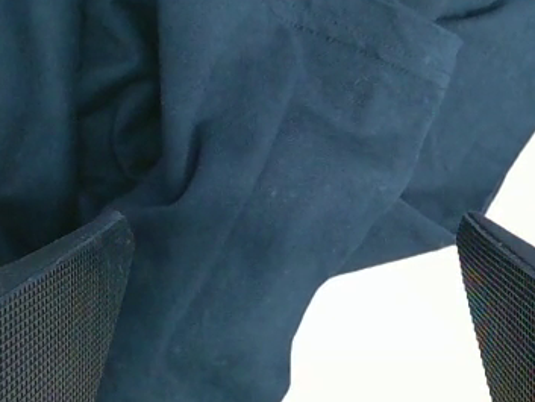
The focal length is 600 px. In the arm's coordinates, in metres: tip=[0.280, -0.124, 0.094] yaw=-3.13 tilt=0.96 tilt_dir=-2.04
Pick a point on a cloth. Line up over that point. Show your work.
Cloth: pixel (326, 87)
Where the gripper would land: (232, 203)
Gap right in the image: about 0.043 m
Gap up in the image: about 0.035 m
Image right, in the arm's axes = (cos(yaw), sin(yaw)) = (cos(-3.13), sin(-3.13)) = (-1.000, -0.012)
Image up, in the arm's axes = (-sin(yaw), cos(yaw)) = (0.012, -1.000)
Move = gap right * image right + gap up * image up = 0.043 * (-1.000, -0.012) + 0.035 * (0.012, -1.000) = (-0.043, -0.036) m
Target = tip + move = (0.280, -0.124) + (-0.043, -0.036) = (0.237, -0.160) m
Distance to move = sqrt((-0.043)^2 + (-0.036)^2) = 0.056 m
Lined up before the move (within 0.02 m)? 0.056 >= 0.02, so no
